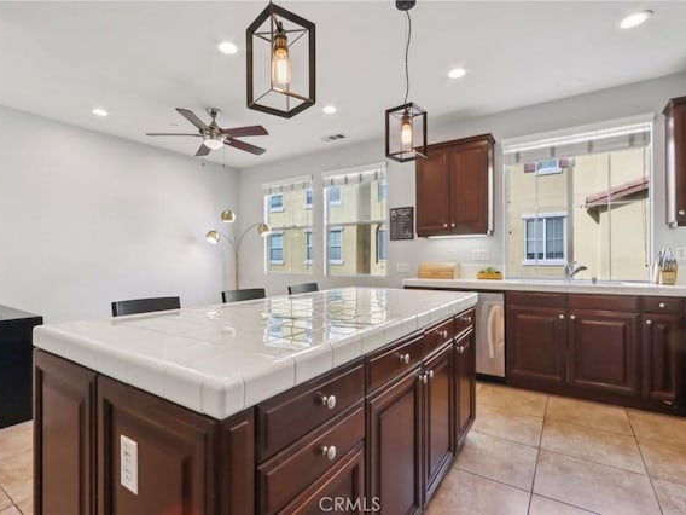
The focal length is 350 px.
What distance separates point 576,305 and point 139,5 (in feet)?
13.1

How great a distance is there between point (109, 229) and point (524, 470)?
16.4 ft

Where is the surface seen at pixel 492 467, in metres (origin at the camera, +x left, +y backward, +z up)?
(-0.88, -2.12, -1.24)

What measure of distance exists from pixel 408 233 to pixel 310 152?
2074 mm

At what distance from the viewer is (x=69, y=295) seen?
4097mm

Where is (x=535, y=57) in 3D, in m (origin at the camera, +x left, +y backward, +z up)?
(-1.54, -2.89, 1.60)

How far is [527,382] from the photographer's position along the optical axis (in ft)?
11.0

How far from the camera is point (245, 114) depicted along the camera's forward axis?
395cm

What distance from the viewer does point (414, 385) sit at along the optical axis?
148 centimetres

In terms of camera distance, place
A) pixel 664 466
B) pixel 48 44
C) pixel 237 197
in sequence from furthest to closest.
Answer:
pixel 237 197 → pixel 48 44 → pixel 664 466

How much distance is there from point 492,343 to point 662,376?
4.02 ft

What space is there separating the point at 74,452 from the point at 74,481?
0.30 feet

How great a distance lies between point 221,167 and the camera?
6.04 metres

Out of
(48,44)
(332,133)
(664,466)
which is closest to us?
(664,466)

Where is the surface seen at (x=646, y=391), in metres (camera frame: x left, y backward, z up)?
(-2.40, -2.89, -1.06)

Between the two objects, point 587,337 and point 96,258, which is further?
point 96,258

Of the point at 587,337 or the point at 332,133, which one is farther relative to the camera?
the point at 332,133

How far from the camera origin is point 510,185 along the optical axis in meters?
4.02

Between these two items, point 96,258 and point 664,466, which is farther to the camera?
point 96,258

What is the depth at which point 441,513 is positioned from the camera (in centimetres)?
172

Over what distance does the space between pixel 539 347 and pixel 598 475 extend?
1343 millimetres

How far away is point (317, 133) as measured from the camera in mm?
4624

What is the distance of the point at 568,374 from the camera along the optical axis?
10.4ft
